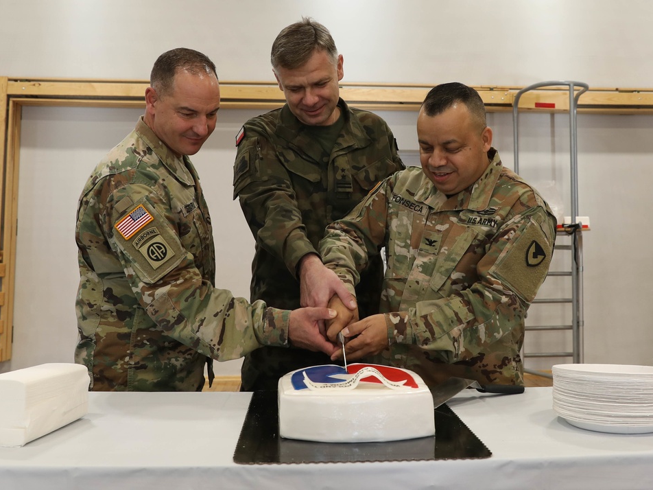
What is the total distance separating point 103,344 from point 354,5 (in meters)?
3.73

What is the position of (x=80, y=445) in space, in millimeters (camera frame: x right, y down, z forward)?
(-459, 375, 1114)

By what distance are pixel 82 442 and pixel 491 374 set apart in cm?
114

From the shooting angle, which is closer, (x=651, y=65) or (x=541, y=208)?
(x=541, y=208)

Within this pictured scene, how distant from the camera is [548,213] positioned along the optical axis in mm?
1763

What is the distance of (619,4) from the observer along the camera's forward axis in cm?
481

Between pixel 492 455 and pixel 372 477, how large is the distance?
0.22 m

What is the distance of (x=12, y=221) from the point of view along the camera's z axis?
4520 millimetres

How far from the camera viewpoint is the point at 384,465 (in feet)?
3.30

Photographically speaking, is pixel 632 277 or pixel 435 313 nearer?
pixel 435 313

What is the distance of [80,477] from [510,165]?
439 centimetres

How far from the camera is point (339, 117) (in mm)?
2215

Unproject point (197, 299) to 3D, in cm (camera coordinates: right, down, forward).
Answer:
(-35, 15, 160)

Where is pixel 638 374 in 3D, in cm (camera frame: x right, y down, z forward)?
(60, 25, 114)

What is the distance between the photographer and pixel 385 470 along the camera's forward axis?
1002 millimetres

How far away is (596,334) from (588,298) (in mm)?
299

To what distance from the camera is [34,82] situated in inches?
174

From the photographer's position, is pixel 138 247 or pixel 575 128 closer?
pixel 138 247

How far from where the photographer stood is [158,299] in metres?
1.58

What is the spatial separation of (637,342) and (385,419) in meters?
4.51

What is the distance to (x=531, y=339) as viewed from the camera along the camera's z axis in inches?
189

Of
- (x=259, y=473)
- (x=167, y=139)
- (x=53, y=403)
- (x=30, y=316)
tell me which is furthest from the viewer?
(x=30, y=316)

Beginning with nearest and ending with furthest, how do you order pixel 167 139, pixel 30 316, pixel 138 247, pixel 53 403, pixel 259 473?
1. pixel 259 473
2. pixel 53 403
3. pixel 138 247
4. pixel 167 139
5. pixel 30 316
